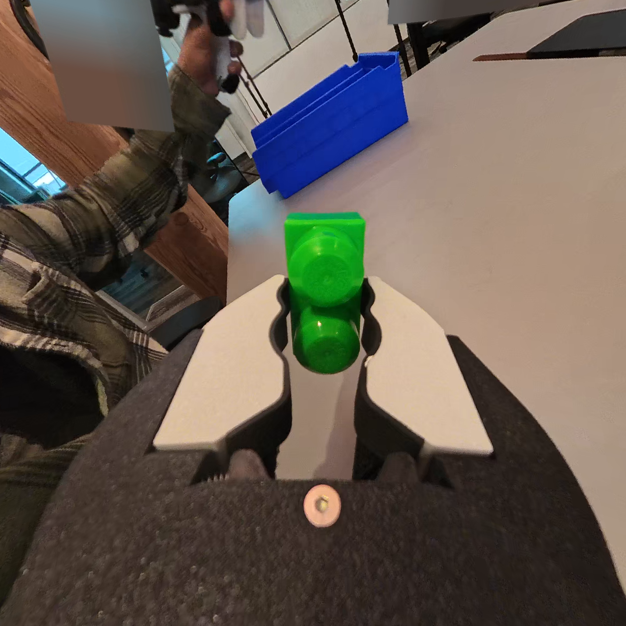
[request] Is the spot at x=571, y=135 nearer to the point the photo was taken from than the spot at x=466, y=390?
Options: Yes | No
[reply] No
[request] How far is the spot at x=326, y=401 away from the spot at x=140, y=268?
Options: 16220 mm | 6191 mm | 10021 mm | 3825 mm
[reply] 3825 mm
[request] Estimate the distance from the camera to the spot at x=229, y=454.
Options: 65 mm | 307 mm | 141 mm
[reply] 65 mm
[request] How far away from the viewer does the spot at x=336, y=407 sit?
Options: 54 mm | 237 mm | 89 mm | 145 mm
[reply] 237 mm
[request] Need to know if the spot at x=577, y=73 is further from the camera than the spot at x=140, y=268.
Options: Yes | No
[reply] No
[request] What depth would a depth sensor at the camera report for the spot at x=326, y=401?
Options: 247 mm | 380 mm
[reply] 247 mm
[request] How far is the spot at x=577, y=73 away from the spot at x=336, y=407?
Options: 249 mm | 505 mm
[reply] 505 mm
